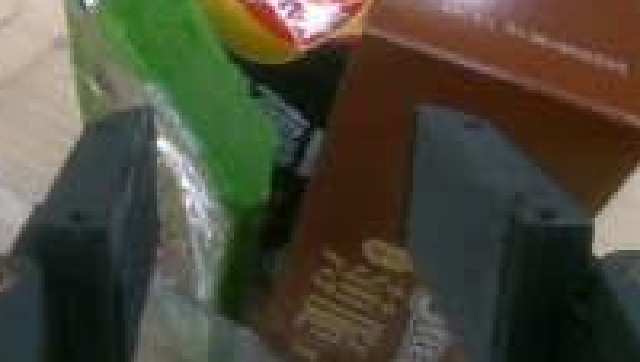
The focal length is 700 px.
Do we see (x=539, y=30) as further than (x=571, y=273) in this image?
Yes

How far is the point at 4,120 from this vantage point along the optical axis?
0.34m

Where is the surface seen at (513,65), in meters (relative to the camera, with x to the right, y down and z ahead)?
(0.033, -0.020, 0.125)

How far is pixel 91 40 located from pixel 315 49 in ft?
0.24

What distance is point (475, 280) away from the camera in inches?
3.36

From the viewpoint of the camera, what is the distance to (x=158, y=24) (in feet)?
0.60

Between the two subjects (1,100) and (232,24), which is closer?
(232,24)

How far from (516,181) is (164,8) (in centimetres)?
12.7

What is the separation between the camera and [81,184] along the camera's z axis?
0.08 metres

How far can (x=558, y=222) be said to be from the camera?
2.94 inches

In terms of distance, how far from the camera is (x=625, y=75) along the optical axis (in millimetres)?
129

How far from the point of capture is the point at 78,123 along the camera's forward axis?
1.133ft

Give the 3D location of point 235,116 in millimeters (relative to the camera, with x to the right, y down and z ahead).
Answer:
(-21, -15, 165)

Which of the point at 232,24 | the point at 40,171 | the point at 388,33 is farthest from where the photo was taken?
the point at 40,171

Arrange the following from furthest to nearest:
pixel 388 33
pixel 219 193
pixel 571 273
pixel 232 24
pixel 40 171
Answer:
pixel 40 171, pixel 232 24, pixel 219 193, pixel 388 33, pixel 571 273

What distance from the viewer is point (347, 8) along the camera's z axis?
19.9 centimetres

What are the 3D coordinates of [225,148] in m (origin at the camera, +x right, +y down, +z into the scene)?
(-0.023, -0.008, 0.168)

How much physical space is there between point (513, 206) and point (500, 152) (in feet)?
0.04

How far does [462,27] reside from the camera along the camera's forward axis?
0.421 feet

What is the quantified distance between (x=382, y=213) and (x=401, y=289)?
0.081ft

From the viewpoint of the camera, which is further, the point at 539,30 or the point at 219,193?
the point at 219,193

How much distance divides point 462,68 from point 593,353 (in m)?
0.06

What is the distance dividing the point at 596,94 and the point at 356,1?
0.300ft
